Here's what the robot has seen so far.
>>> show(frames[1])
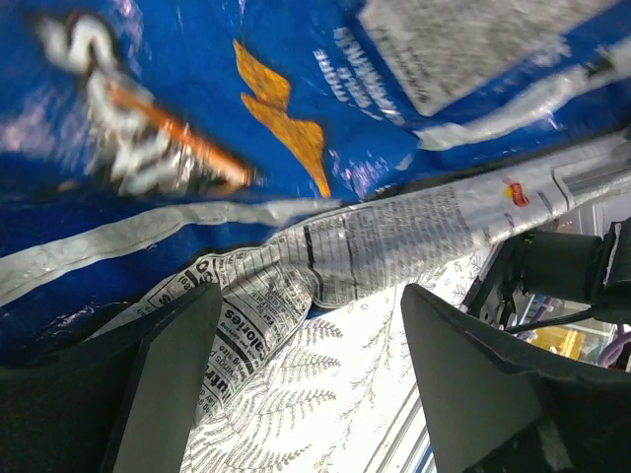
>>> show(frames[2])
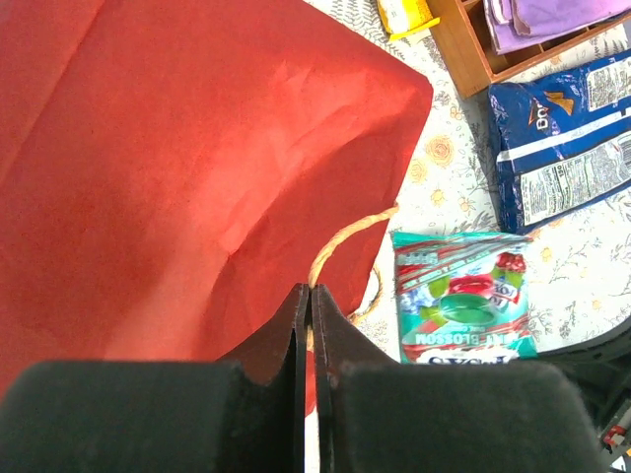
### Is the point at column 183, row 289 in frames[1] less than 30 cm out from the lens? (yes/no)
Yes

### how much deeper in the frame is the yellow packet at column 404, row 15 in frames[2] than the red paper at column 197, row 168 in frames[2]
About 17 cm

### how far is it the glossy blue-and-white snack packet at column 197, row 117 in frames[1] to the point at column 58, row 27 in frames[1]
About 4 cm

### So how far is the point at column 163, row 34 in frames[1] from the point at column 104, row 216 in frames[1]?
About 6 cm

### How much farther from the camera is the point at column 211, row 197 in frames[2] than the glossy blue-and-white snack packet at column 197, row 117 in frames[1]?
10 cm

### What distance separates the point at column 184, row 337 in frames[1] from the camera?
About 11 cm

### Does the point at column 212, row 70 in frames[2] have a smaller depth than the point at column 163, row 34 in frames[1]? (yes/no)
No

